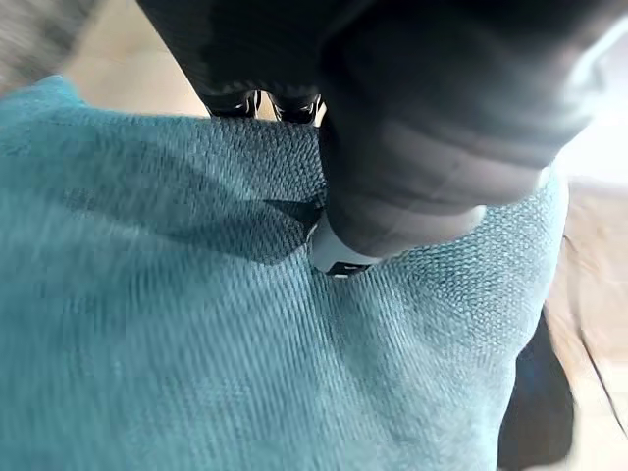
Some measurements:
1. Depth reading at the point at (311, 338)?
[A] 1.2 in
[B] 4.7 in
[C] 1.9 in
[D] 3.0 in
B
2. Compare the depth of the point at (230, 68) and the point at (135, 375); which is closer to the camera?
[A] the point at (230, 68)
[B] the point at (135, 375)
A
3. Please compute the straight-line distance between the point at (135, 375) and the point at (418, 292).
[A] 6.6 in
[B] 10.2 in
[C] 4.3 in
C
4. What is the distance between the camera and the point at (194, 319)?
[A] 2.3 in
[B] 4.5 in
B
